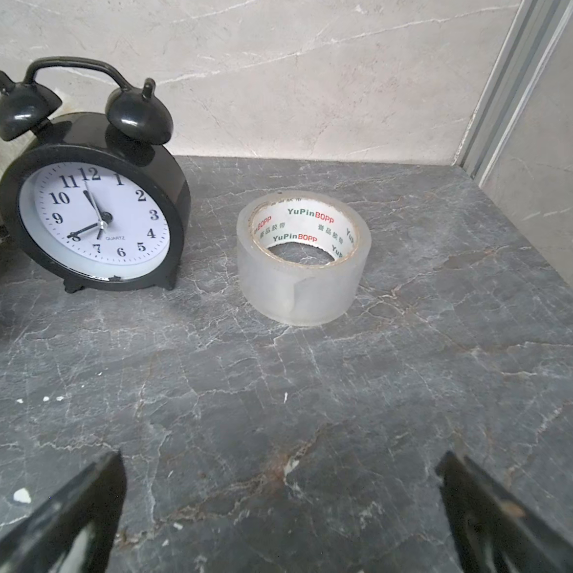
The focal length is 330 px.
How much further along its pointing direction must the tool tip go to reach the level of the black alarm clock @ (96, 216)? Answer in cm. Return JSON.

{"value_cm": 14.2}

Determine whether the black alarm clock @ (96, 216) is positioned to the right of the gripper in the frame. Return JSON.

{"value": false}

